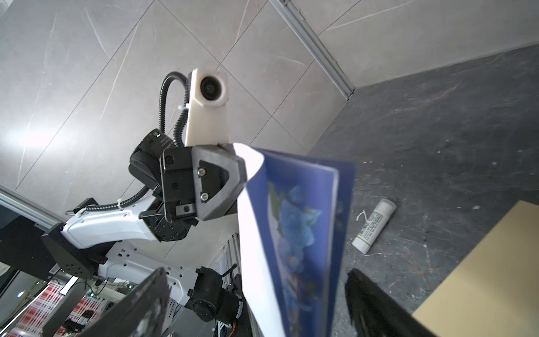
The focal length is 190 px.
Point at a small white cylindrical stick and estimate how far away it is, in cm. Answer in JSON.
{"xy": [374, 226], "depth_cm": 32.4}
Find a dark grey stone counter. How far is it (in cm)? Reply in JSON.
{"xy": [437, 116], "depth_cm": 37.6}
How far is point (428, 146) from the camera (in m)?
0.355
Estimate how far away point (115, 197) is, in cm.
67.5
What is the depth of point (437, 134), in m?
0.355
